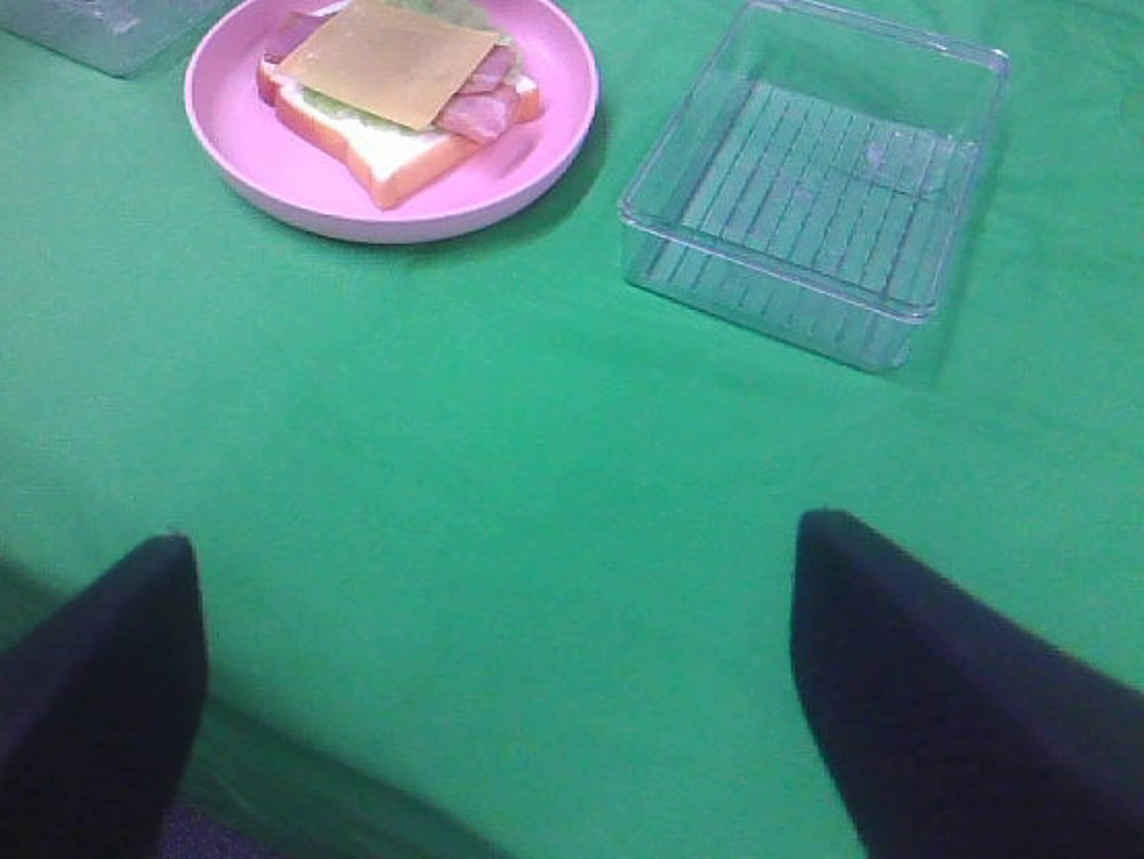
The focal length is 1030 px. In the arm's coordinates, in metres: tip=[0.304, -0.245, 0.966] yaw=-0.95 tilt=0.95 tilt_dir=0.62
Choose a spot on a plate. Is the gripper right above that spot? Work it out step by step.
Plate: at (246, 147)
Where the gripper would land: (464, 857)
Gap right in the picture ≈ -0.109 m
Gap up in the picture ≈ 0.317 m
Picture right, in the arm's axes = (cos(yaw), sin(yaw)) = (cos(-0.95), sin(-0.95)) = (0.582, -0.813)
Picture up, in the arm's axes = (-sin(yaw), cos(yaw)) = (0.813, 0.582)
Move = gap right × picture right + gap up × picture up = -0.109 × (0.582, -0.813) + 0.317 × (0.813, 0.582) = (0.194, 0.273) m
Target = tip + move = (0.304, -0.245) + (0.194, 0.273) = (0.498, 0.028) m
Length of the move = √(0.194² + 0.273²) = 0.335 m
Lined up (within 0.02 m)? 0.335 ≥ 0.02, so no
